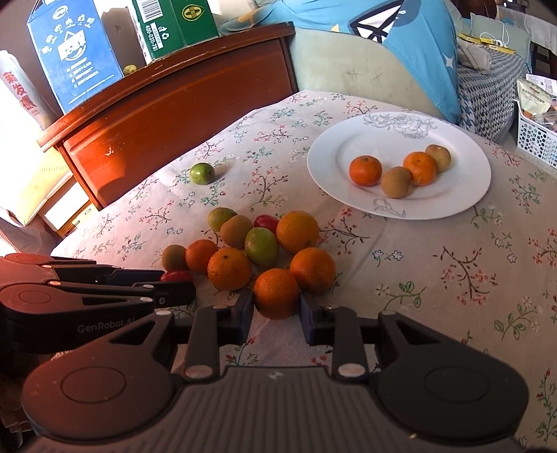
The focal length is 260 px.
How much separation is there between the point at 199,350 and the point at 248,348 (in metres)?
0.102

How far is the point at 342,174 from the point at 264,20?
1.463ft

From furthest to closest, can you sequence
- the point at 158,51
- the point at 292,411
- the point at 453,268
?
the point at 158,51, the point at 453,268, the point at 292,411

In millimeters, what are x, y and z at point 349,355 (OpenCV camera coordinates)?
(21, 33, 64)

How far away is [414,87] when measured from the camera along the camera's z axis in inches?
11.41

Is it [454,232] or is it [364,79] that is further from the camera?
[364,79]

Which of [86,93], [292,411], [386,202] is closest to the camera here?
[292,411]

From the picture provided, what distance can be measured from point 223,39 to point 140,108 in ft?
0.573

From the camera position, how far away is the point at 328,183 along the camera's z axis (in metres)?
0.237

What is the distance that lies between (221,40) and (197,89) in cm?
9.5

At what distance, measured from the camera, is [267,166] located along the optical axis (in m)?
0.311

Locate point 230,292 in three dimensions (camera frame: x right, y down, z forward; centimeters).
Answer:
(-3.3, 4.4, 19.2)

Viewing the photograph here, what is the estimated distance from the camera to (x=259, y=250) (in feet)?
0.623

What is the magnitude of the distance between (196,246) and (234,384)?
16.5cm

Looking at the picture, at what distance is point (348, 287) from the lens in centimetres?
17.3

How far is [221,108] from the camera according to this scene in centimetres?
41.7

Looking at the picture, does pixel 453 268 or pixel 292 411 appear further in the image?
pixel 453 268

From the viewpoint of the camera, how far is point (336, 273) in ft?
0.605

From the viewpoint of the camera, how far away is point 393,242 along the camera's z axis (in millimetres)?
189

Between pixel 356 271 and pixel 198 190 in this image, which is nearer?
pixel 356 271

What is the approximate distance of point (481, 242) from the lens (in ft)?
0.531

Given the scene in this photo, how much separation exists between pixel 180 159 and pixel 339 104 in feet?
0.910

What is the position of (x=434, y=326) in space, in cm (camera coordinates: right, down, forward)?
(10.2, 5.9, 13.5)
